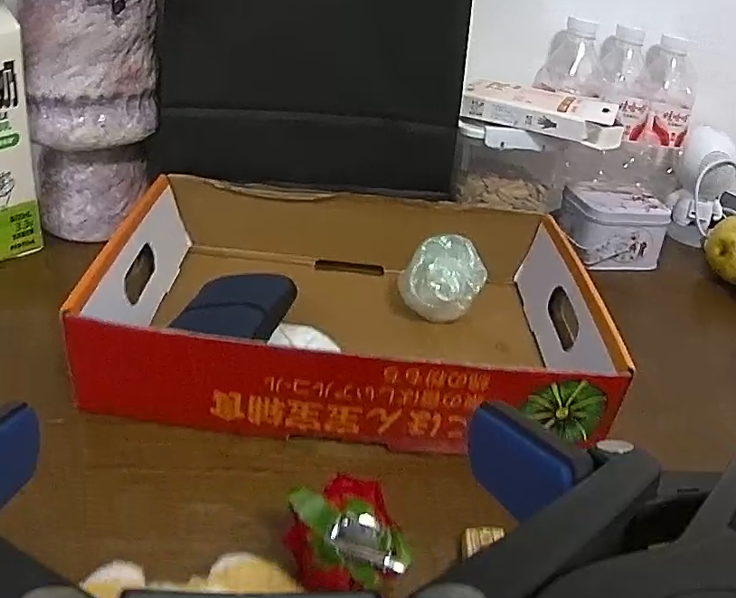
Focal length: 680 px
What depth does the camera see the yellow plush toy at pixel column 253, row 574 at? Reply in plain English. The yellow plush toy at pixel column 253, row 574 sits about 0.244 m away.
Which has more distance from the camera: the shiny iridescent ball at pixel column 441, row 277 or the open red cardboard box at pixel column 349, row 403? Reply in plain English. The shiny iridescent ball sits farther back.
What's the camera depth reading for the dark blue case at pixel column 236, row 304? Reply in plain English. I'd say 0.436 m.
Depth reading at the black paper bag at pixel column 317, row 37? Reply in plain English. The camera is 0.519 m from the black paper bag at pixel column 317, row 37.
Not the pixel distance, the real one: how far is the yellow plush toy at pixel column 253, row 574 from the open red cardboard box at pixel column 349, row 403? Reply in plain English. Straight line: 0.144 m.
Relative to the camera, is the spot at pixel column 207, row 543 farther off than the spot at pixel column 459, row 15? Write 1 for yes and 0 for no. 0
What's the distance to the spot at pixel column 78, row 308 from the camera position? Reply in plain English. Its depth is about 0.362 m.
